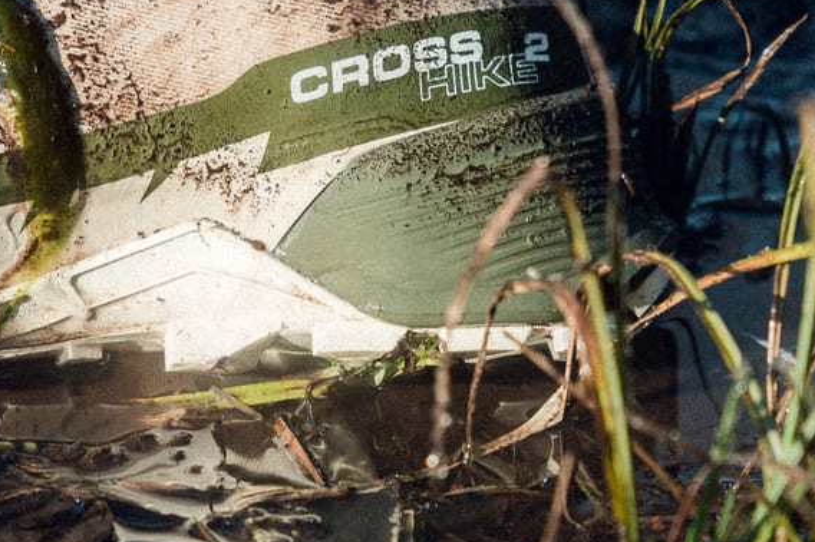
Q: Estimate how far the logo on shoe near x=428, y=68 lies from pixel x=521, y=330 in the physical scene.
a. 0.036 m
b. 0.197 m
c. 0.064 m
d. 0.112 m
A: c
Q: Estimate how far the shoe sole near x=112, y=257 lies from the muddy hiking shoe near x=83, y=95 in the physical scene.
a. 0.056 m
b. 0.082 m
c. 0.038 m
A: c
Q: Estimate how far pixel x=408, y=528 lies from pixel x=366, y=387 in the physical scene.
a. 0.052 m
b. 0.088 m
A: a
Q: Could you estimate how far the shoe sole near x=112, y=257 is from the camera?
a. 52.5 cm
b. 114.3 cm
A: a
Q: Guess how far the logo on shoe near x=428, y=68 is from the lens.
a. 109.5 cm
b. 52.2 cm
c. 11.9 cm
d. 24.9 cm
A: b
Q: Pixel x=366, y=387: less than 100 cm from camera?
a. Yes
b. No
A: a
